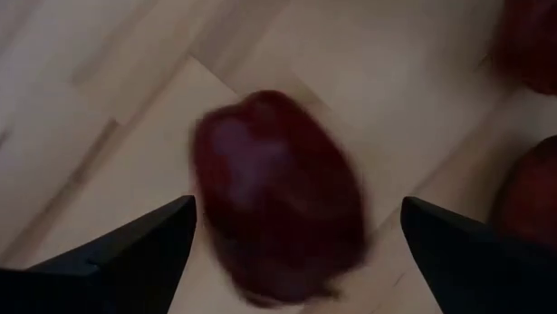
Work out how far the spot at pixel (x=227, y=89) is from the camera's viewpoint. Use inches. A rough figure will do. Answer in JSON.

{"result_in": 6}

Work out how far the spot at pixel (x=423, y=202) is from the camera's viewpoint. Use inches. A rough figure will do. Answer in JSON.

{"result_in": 4}

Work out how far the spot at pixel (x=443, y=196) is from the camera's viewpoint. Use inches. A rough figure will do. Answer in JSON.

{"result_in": 7}

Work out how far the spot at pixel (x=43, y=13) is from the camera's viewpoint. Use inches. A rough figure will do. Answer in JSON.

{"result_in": 6}

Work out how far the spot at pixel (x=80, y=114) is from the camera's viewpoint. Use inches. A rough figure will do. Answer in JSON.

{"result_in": 6}

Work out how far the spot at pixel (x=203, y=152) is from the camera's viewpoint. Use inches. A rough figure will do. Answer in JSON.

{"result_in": 5}

